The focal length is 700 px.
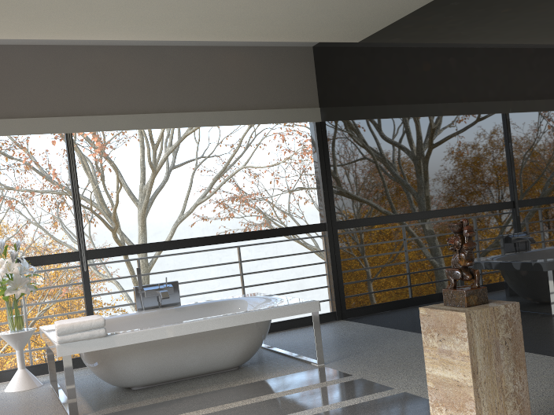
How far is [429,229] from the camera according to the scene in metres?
5.96

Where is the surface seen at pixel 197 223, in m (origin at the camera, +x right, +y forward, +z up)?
(-0.98, 8.75, -0.20)

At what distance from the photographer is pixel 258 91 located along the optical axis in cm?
736

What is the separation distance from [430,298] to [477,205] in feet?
3.52

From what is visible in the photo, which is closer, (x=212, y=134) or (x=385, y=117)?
(x=385, y=117)

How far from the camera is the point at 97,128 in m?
6.67

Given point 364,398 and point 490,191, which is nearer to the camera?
point 364,398

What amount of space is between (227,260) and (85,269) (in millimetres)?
2555

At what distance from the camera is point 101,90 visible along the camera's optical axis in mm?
6723

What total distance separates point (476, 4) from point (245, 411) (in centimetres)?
336

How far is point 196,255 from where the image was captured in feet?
28.3

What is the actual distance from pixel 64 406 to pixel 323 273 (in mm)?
5238

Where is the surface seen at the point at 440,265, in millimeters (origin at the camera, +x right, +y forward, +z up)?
(1386, 5861, -491)

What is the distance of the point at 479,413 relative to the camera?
9.15 ft

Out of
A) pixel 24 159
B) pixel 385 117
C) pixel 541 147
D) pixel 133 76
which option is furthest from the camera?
pixel 24 159

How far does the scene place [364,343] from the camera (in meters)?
6.05

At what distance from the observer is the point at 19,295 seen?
18.8ft

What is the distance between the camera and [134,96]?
6845 millimetres

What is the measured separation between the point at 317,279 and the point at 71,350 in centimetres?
530

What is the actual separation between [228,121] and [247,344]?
263 cm

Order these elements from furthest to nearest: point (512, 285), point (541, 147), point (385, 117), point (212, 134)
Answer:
1. point (212, 134)
2. point (385, 117)
3. point (512, 285)
4. point (541, 147)

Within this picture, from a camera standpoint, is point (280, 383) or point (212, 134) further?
point (212, 134)

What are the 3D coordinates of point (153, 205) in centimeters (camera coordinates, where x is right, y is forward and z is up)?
(-148, 848, 2)
